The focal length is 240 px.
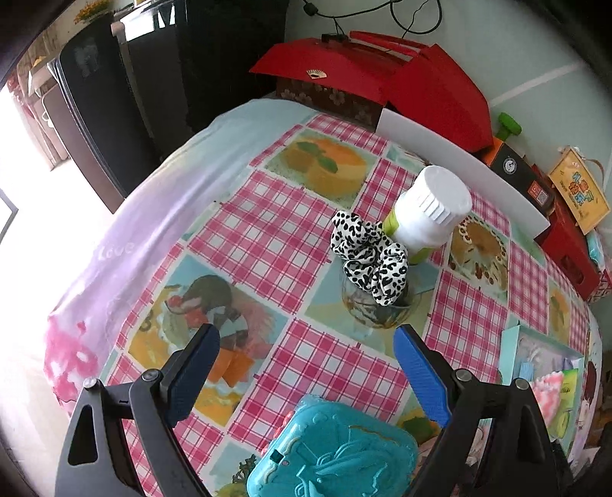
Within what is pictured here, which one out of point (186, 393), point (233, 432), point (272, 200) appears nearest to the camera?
point (186, 393)

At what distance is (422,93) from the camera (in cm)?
27.2

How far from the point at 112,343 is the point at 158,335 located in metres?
0.06

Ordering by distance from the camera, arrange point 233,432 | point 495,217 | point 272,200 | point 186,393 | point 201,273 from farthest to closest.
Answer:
point 495,217
point 272,200
point 201,273
point 233,432
point 186,393

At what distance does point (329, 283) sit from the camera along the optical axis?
0.702ft

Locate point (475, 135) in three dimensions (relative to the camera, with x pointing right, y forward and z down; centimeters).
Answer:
(28.2, 26.8, -21.1)

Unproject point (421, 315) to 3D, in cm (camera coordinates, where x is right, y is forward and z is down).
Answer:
(11.5, 20.8, 5.3)

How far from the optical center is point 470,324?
0.676 feet

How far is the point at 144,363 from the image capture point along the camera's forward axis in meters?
0.16

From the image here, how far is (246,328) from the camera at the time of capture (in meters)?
0.19

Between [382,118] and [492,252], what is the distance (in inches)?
11.17

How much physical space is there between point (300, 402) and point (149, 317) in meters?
0.15

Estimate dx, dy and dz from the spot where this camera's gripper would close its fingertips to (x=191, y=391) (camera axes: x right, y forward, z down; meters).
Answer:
(-0.045, -0.056, 0.016)

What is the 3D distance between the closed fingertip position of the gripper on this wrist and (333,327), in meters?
0.07

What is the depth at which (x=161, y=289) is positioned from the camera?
0.19 m

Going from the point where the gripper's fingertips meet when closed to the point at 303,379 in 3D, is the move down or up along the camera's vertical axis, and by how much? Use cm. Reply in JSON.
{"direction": "down", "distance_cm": 6.1}

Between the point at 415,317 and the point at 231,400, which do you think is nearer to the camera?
the point at 231,400

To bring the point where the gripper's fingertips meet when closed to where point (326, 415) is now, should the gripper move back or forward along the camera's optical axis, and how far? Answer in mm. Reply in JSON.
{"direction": "back", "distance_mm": 34}

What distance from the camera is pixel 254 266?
0.21 metres

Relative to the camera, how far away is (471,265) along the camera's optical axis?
0.778 ft

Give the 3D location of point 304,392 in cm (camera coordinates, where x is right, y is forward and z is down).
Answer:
(0.0, 17.2, 10.7)

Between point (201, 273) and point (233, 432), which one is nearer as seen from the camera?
point (233, 432)

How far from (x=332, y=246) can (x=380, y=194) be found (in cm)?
10.8

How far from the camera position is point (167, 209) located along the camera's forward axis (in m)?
0.22

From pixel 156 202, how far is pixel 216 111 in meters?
0.41

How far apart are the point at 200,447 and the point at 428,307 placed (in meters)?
0.25
